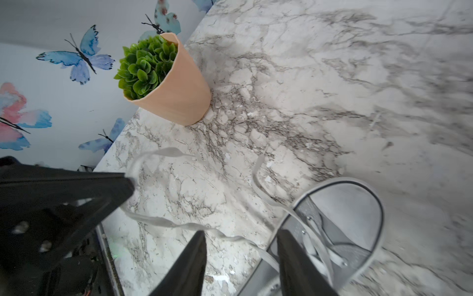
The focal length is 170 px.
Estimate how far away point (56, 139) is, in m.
0.457
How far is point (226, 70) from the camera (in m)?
0.388
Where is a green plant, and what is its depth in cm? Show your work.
Location: (146, 62)
Edges: (125, 96), (159, 35)
Size in pixels = sqrt((159 - 125)^2 + (96 - 35)^2) = 70 px
Physical size ≈ 12.3 cm
Depth = focal length * physical size / size in pixels = 170 * 12.3 / 70 = 29.9 cm
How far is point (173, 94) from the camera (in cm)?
28.0
